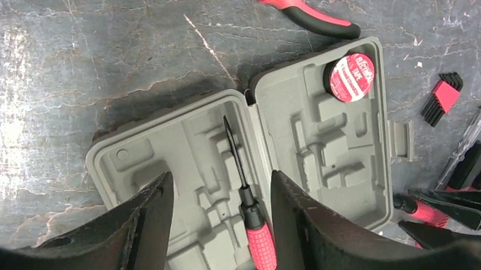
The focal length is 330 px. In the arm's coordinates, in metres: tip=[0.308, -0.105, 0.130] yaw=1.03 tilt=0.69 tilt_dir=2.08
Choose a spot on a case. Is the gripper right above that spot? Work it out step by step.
Case: pixel (322, 139)
Spot straight below the gripper: (166, 127)
Offset right in the image ≈ 0.145 m
Offset up in the image ≈ -0.025 m
Image right, in the arm's axes = (cos(yaw), sin(yaw)) = (cos(1.03), sin(1.03)) = (0.515, 0.857)
Image up, in the arm's axes = (-sin(yaw), cos(yaw)) = (-0.857, 0.515)
Move = offset right × image right + offset up × image up = 0.145 × (0.515, 0.857) + (-0.025) × (-0.857, 0.515) = (0.096, 0.111) m
Target = tip + move = (0.308, -0.105) + (0.096, 0.111) = (0.404, 0.006) m
Distance to move = √(0.096² + 0.111²) = 0.147 m
Lined up (within 0.02 m)? 0.147 ≥ 0.02, so no
